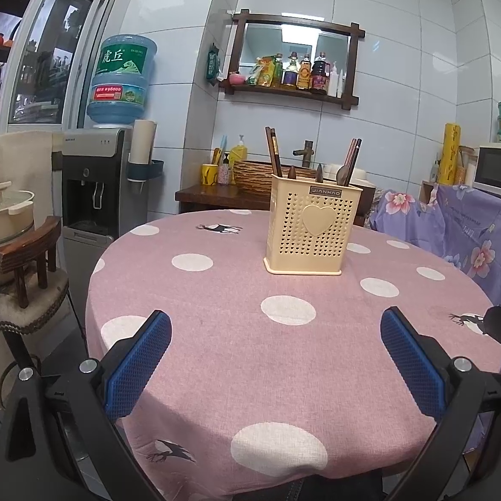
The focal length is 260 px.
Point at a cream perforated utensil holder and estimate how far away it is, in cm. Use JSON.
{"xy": [311, 227], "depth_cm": 40.6}
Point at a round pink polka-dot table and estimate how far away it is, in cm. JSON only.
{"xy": [232, 333], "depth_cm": 26.5}
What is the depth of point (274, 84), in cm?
122.6
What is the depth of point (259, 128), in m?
1.371
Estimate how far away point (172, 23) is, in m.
0.846
